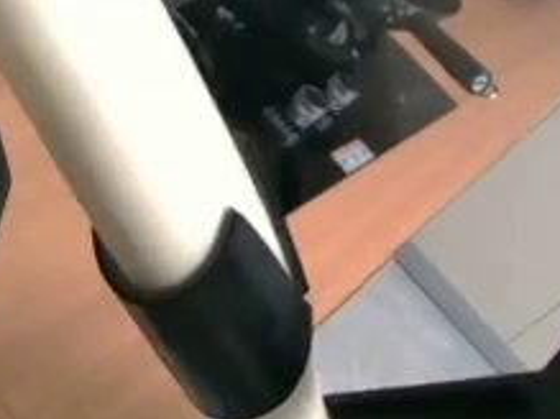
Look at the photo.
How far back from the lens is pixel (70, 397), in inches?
19.8 in.
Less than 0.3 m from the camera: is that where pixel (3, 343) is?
No.
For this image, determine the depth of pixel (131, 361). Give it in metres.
0.550 m.
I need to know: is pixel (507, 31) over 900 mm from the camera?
Yes.
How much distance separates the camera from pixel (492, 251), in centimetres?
199.4 cm.
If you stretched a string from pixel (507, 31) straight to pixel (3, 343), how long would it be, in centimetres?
125.7 cm.
